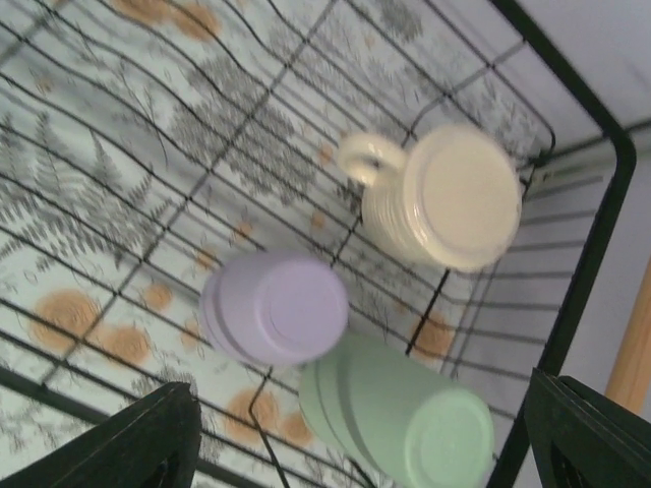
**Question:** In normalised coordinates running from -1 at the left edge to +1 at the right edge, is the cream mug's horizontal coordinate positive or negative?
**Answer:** positive

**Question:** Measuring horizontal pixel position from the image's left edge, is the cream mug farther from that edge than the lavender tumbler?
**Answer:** yes

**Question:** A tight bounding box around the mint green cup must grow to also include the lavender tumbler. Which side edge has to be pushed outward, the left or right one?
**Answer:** left

